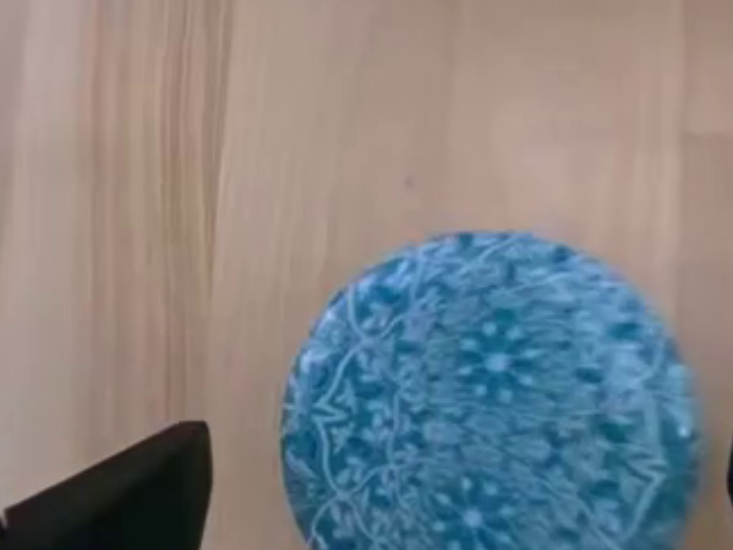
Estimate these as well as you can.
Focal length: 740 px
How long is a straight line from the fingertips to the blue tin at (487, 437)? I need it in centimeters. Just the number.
0.6
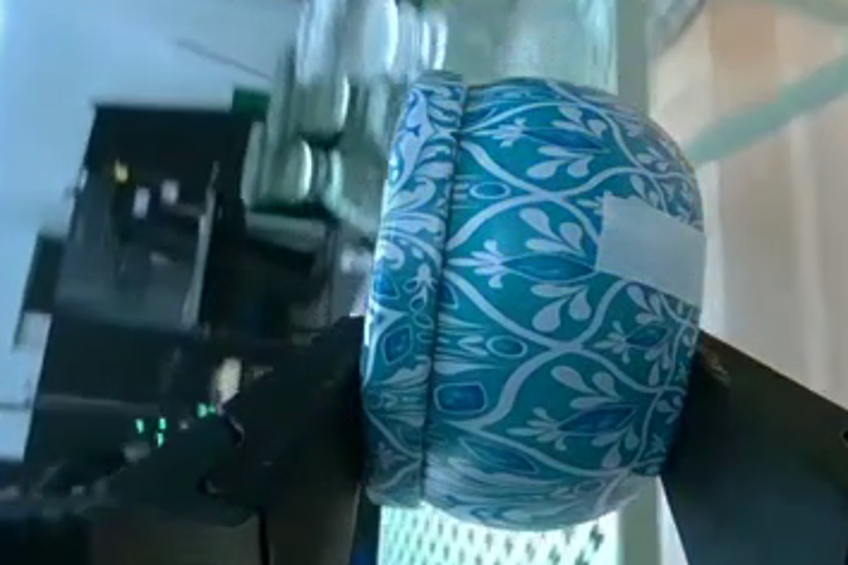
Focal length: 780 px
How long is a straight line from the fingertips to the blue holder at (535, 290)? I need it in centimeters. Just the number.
3.0
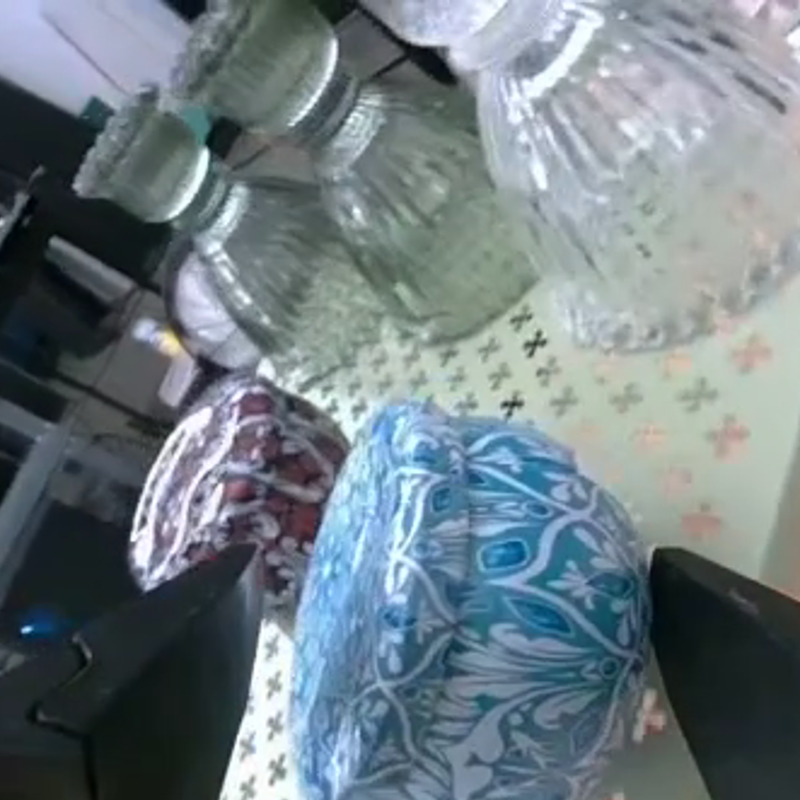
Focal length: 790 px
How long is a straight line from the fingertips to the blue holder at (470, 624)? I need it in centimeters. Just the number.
2.1
